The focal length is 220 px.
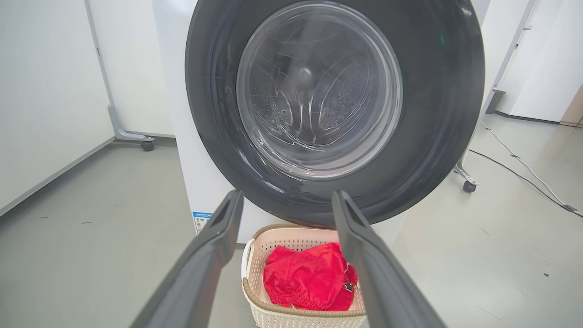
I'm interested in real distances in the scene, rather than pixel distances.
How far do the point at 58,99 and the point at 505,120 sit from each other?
4.024 m

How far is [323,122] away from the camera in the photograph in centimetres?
49.4

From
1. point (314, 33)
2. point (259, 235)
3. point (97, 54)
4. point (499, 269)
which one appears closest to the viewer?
point (314, 33)

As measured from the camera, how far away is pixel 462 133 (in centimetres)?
29.2

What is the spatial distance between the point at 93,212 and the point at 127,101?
0.570m

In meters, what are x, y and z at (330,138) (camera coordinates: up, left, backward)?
(0.087, -0.085, -0.501)

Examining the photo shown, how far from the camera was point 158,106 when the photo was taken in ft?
3.426

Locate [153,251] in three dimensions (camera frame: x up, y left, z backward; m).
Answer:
(-0.217, 0.408, -0.637)

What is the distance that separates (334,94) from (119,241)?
0.744 m

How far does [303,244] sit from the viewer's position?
58.8 cm

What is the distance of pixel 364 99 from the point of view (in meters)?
0.450

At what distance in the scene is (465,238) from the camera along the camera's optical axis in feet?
2.617

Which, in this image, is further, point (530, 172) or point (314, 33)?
point (530, 172)

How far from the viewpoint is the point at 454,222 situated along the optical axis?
2.875 feet

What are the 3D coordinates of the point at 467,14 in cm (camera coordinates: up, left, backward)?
(18.1, -19.3, -23.3)

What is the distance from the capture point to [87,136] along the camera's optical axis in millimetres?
945

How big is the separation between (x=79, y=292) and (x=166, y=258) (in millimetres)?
202

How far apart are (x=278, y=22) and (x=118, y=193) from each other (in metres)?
0.876

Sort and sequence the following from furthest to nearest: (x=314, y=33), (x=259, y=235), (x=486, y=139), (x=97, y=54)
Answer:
(x=486, y=139) → (x=97, y=54) → (x=259, y=235) → (x=314, y=33)

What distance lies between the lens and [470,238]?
80.0 cm

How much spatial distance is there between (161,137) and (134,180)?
394 mm

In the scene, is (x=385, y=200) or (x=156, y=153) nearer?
(x=385, y=200)

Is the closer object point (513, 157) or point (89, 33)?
point (89, 33)
